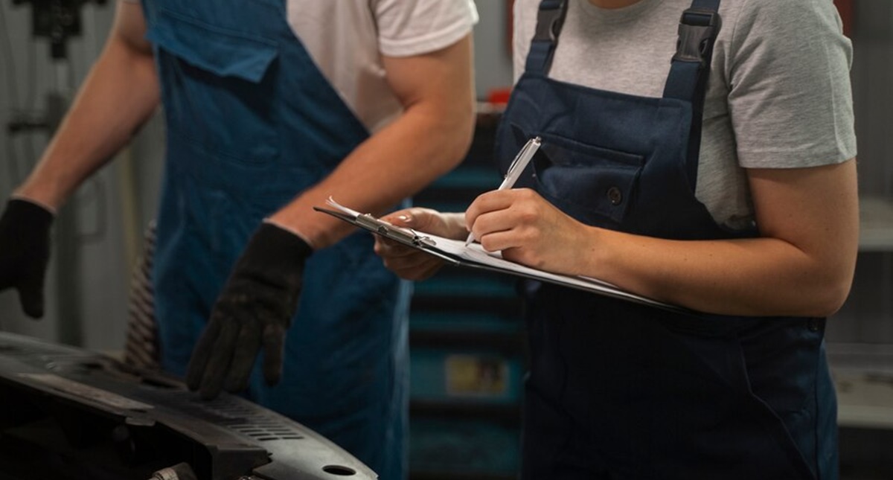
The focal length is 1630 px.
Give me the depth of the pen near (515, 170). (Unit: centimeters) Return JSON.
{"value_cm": 148.9}

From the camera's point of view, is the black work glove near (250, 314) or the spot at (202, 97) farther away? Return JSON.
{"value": "spot at (202, 97)"}

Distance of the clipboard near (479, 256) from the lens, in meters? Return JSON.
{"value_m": 1.402}

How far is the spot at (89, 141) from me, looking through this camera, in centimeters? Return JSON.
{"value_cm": 198.0}

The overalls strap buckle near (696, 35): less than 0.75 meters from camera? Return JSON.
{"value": false}

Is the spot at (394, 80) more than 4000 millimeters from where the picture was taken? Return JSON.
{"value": false}

